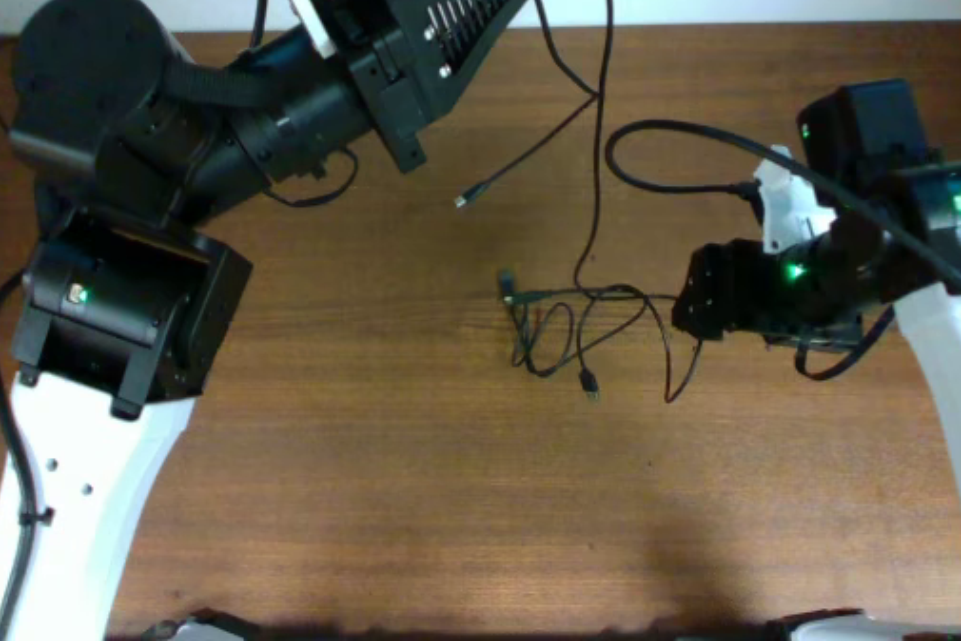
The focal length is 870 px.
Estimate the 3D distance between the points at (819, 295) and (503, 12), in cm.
27.4
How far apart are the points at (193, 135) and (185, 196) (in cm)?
5.0
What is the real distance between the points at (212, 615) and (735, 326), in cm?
47.2
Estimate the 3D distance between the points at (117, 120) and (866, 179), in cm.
39.1
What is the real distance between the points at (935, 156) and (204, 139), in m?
0.40
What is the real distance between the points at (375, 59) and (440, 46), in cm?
8.2
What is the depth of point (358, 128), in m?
0.41
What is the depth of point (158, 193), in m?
0.36
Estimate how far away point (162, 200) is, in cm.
36.0
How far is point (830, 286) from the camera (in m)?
0.53
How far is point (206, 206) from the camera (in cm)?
39.9
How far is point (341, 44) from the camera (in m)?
0.37
